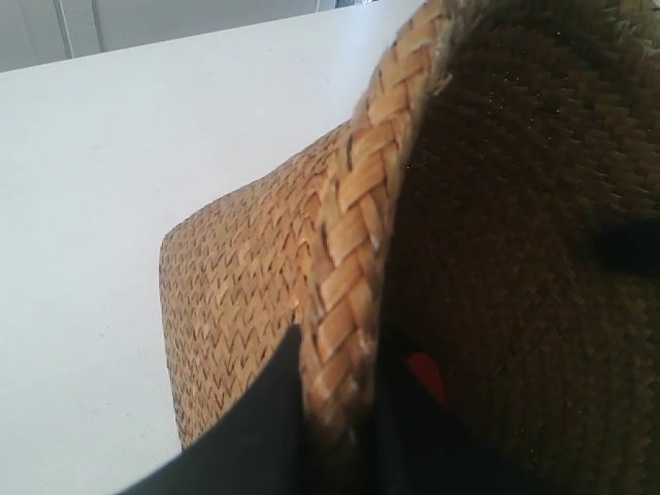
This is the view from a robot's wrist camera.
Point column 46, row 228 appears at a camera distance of 47 centimetres.
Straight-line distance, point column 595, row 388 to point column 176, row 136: 49 centimetres.
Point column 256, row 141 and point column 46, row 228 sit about 24 centimetres from each other.
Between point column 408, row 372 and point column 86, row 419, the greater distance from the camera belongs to point column 86, row 419.
